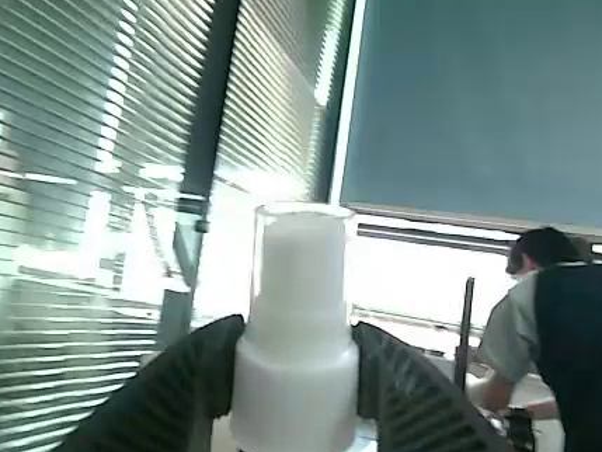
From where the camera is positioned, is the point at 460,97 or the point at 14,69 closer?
the point at 14,69

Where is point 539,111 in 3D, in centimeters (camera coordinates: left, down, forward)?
(-71.8, -34.4, 189.6)

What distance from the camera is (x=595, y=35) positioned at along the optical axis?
1833 mm

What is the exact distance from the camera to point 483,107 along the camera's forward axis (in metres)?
1.962

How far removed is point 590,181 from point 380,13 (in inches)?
33.68

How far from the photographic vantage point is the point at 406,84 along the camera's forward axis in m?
2.060

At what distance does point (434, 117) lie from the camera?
2022 millimetres

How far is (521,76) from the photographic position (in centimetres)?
191.9

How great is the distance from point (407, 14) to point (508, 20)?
320 mm

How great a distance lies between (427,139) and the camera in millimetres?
2029

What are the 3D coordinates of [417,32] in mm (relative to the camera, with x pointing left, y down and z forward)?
(-376, -623, 2046)

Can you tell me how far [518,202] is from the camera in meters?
1.910

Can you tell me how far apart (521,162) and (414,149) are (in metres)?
0.333

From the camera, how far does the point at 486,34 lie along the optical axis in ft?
6.436

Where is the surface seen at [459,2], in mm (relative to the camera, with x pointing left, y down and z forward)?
(-499, -704, 1994)

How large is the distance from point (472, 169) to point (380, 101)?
37.7 centimetres

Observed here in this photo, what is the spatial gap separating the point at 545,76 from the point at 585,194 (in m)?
0.373

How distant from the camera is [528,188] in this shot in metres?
1.900

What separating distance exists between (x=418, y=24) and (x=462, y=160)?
0.466 metres
